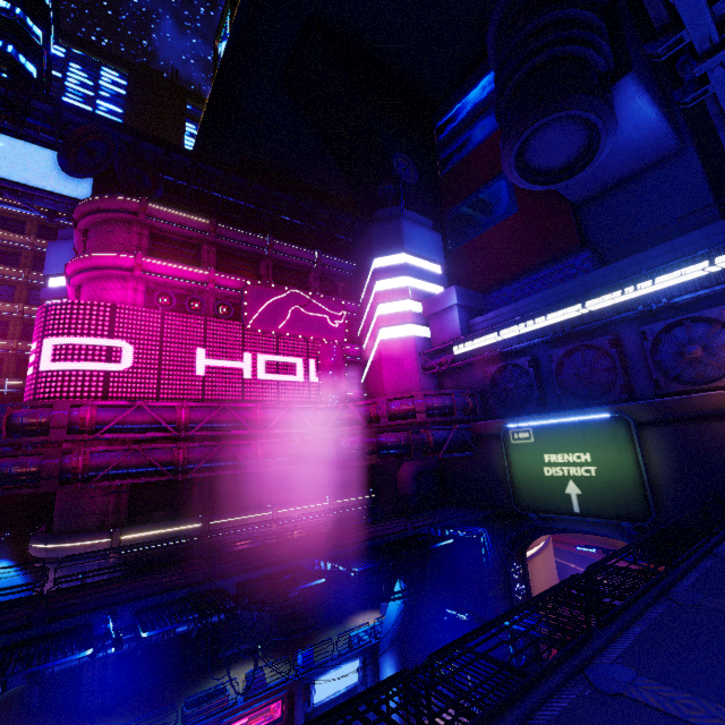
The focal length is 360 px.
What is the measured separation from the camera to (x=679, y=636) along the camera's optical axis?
795 centimetres

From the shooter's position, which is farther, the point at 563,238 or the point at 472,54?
the point at 472,54

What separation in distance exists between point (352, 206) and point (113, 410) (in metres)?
62.4

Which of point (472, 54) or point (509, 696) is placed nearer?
point (509, 696)

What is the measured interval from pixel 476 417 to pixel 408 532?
11.2 m

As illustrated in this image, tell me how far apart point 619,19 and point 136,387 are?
38325mm

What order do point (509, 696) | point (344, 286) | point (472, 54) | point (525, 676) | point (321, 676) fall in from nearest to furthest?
1. point (509, 696)
2. point (525, 676)
3. point (321, 676)
4. point (344, 286)
5. point (472, 54)

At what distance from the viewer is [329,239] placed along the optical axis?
48281 mm

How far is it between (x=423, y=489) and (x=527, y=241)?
25.0 m

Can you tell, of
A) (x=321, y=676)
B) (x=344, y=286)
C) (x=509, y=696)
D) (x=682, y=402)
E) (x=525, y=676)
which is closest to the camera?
(x=509, y=696)

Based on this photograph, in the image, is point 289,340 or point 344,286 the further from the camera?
point 344,286

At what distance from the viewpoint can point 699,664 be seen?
274 inches

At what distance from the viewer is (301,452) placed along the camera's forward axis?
83.9 ft

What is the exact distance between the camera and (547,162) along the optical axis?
71.9ft

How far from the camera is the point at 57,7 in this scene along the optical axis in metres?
71.6

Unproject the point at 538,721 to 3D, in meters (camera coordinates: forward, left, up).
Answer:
(5.86, -2.85, -5.79)

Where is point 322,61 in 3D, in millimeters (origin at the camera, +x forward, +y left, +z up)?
(45312, 5027, 37595)

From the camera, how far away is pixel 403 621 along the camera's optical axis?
24.0 meters

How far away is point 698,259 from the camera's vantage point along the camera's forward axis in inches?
717

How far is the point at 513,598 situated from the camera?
26469 millimetres

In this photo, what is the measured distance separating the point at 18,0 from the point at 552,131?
304ft

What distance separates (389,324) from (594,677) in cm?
2978

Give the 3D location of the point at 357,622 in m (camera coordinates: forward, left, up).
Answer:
(28.41, 0.40, -20.37)
